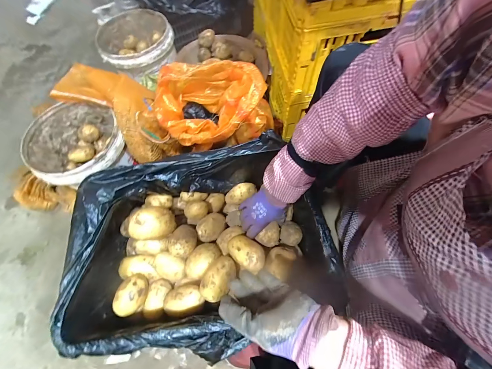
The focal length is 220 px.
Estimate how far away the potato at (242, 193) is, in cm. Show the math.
Edges: (226, 203), (253, 183)
Physical size ≈ 9.8 cm
Size in the image = √((253 − 226)² + (203 − 183)²) = 34 px
Depth = focal length × physical size ÷ size in the image = 220 × 9.8 ÷ 34 = 63.4 cm
